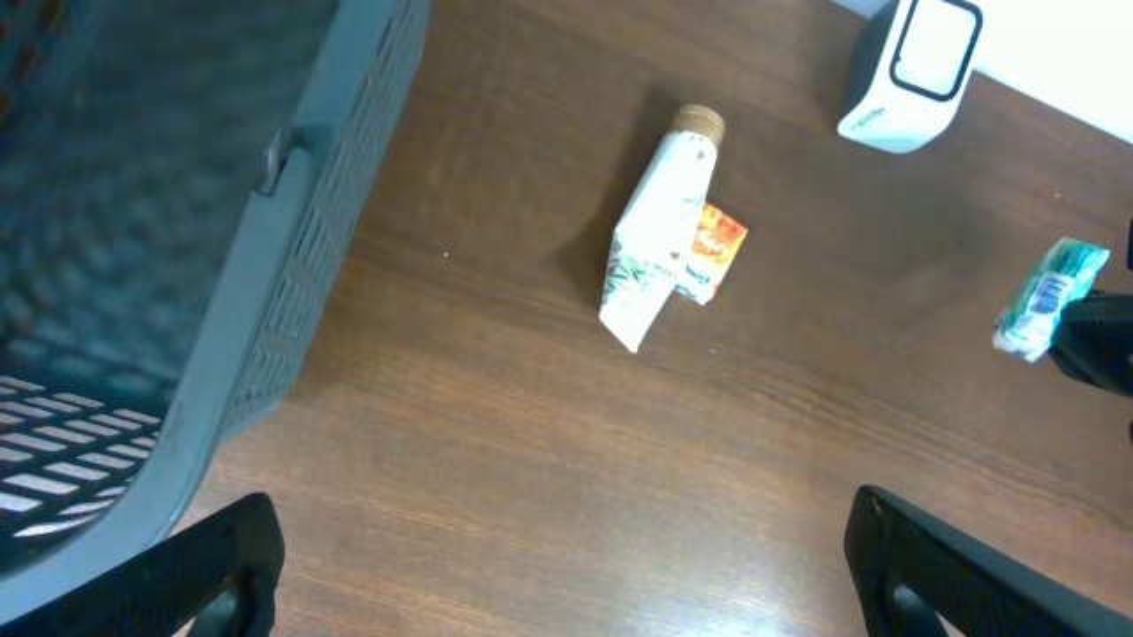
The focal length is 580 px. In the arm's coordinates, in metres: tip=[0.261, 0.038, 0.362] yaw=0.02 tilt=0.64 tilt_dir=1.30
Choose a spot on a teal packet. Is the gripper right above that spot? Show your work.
Teal packet: at (1017, 338)
Spot straight below the gripper: (469, 431)
Gap right in the picture ≈ 0.353 m
Gap up in the picture ≈ 0.068 m
Picture right, in the arm's axes = (cos(yaw), sin(yaw)) = (cos(0.02), sin(0.02)) = (1.000, 0.020)
Picture up, in the arm's axes = (-sin(yaw), cos(yaw)) = (-0.020, 1.000)
Move = gap right × picture right + gap up × picture up = 0.353 × (1.000, 0.020) + 0.068 × (-0.020, 1.000) = (0.352, 0.075) m
New position = tip + move = (0.261, 0.038) + (0.352, 0.075) = (0.613, 0.113) m
Distance to move = √(0.352² + 0.075²) = 0.360 m
Lined up (within 0.02 m)? 0.360 ≥ 0.02, so no
